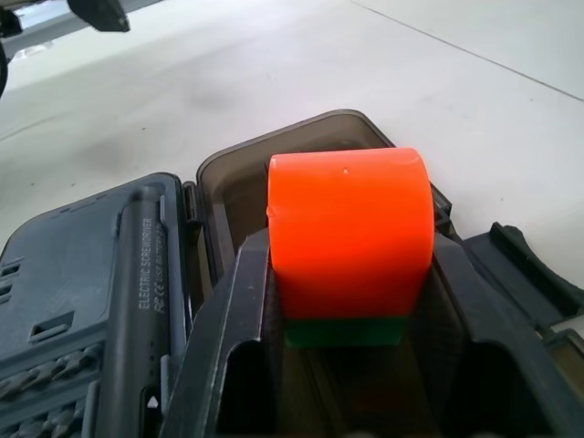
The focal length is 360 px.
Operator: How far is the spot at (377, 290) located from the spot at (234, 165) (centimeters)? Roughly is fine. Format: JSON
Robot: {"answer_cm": 11}
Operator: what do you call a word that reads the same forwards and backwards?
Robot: a palindrome
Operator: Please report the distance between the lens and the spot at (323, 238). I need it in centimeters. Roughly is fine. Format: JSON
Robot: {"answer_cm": 7}
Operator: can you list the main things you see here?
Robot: gripper fingers, an orange and green block, an electric screwdriver, an open case, a pale tabletop
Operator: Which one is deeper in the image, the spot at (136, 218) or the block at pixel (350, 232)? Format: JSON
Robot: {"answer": "spot at (136, 218)"}
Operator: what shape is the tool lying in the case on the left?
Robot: it's a long, slim cylinder, a bit like a thick pen.
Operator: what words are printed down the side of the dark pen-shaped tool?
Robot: electric screwdriver
